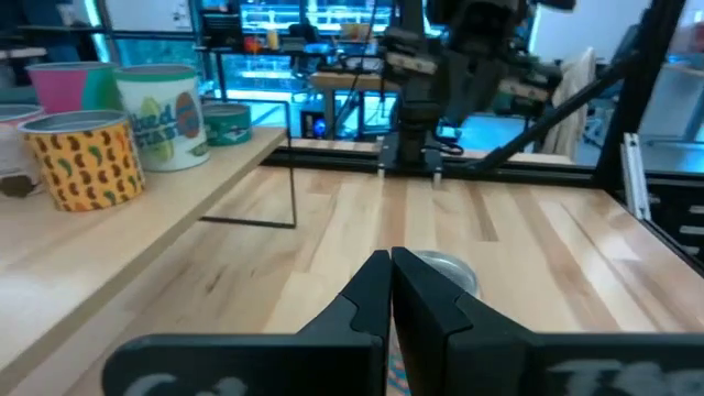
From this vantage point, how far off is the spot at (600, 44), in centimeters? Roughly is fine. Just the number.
358
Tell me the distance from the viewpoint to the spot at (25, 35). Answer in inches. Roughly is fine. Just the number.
124
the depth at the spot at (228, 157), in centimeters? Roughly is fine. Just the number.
35
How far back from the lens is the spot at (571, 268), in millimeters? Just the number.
438
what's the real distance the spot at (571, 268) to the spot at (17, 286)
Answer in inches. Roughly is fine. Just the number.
20
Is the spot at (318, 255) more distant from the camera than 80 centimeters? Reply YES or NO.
NO
